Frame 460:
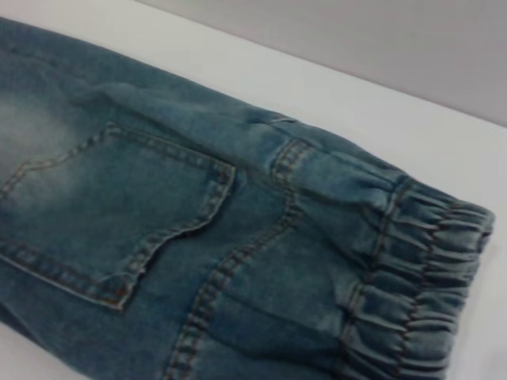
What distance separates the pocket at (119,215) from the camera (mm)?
308
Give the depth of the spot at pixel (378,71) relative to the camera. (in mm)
346
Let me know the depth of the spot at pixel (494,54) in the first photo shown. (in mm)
294
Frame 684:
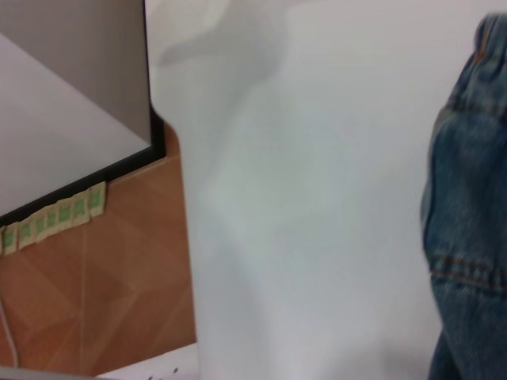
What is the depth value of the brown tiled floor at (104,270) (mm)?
1316
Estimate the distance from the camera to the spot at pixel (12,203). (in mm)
1387
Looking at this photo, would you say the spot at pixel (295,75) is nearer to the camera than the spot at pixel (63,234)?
yes
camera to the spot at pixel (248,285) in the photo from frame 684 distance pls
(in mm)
298
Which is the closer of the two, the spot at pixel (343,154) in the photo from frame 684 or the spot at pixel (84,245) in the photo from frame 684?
spot at pixel (343,154) in the photo from frame 684
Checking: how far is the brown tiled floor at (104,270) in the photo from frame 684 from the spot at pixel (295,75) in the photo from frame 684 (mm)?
1115
